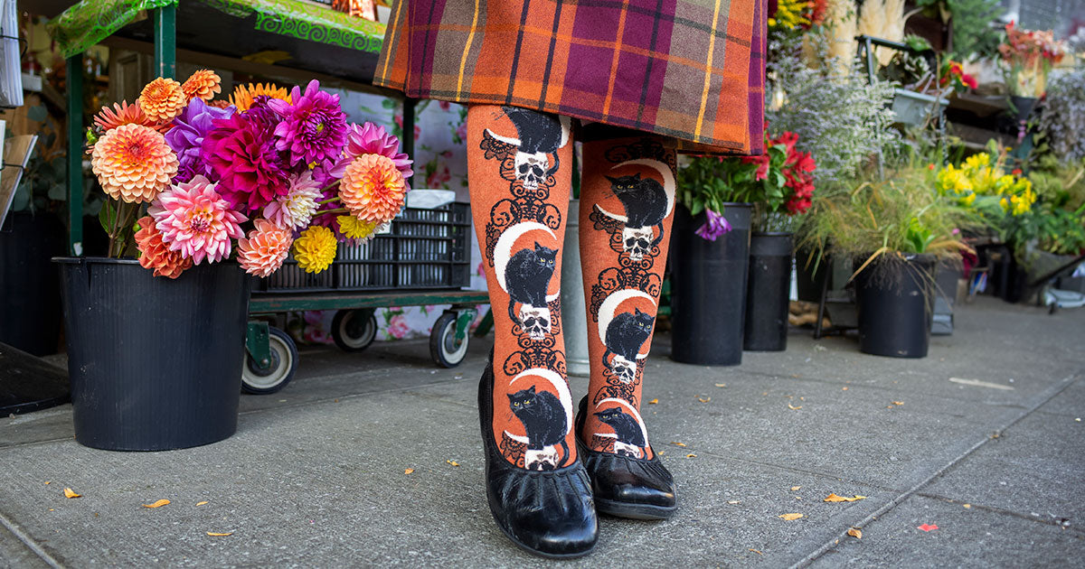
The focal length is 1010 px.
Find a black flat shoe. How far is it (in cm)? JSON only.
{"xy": [537, 497], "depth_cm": 96.6}
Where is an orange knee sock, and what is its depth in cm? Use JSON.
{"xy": [523, 275], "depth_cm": 99.6}
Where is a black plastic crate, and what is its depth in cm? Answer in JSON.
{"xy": [391, 256], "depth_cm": 187.1}
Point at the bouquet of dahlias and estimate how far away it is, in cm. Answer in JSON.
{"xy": [240, 177], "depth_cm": 115.9}
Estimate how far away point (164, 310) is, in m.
1.214
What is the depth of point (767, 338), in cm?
227.1
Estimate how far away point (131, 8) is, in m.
1.410
